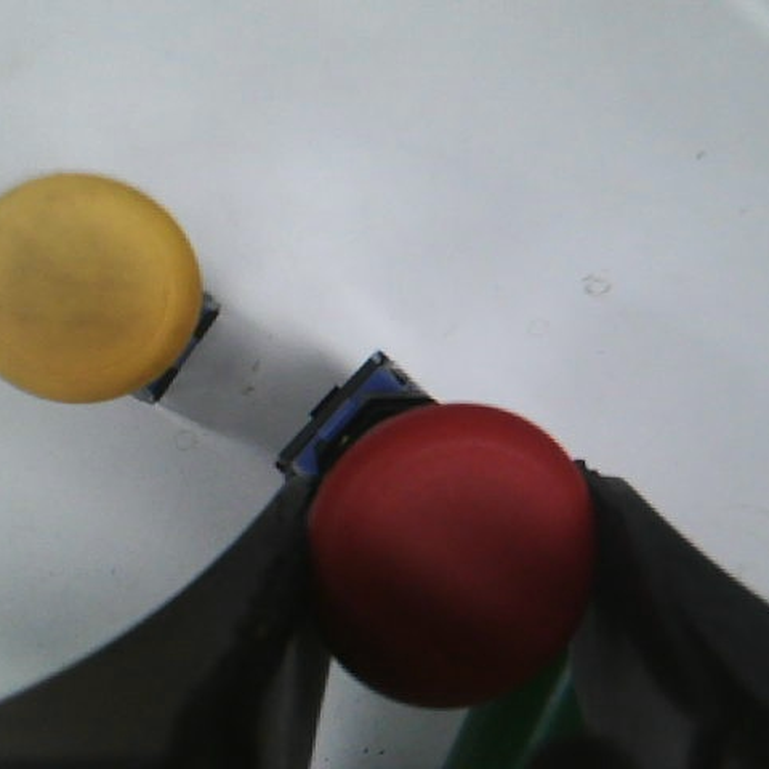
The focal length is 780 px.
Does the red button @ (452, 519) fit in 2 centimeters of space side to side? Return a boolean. False
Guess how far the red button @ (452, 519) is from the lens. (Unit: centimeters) 10.3 centimeters
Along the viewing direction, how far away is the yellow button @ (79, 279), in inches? 5.2 inches
